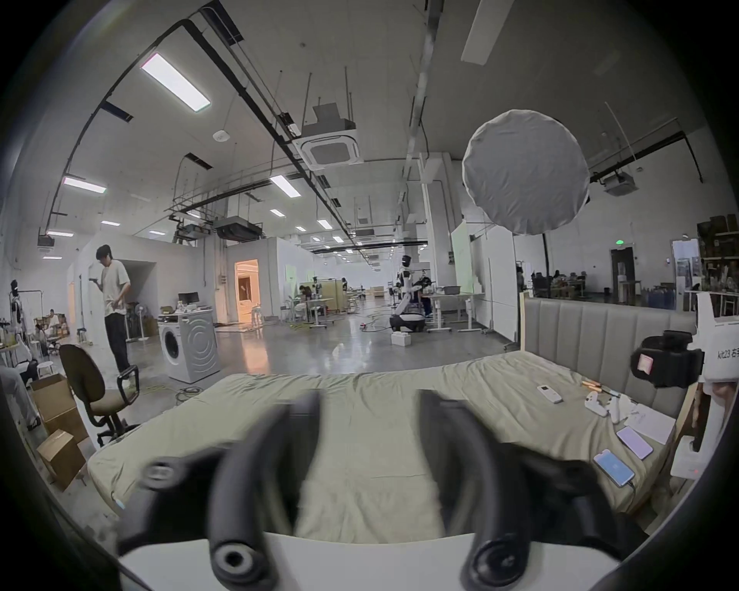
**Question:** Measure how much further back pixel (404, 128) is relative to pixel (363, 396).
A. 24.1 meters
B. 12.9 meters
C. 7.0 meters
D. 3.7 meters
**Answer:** D. 3.7 meters

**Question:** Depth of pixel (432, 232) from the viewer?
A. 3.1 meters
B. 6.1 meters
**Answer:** B. 6.1 meters

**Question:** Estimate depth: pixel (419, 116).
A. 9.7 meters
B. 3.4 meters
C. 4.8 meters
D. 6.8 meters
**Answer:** B. 3.4 meters

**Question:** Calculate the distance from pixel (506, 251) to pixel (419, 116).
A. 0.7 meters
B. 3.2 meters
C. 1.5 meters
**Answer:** B. 3.2 meters

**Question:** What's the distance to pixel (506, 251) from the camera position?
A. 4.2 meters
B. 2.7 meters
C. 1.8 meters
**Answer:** B. 2.7 meters

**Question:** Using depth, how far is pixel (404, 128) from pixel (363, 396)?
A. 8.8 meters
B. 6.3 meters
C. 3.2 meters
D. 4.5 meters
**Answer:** B. 6.3 meters

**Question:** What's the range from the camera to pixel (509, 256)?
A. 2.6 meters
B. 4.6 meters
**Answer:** A. 2.6 meters

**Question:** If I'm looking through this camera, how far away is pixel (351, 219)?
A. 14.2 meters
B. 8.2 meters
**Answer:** B. 8.2 meters

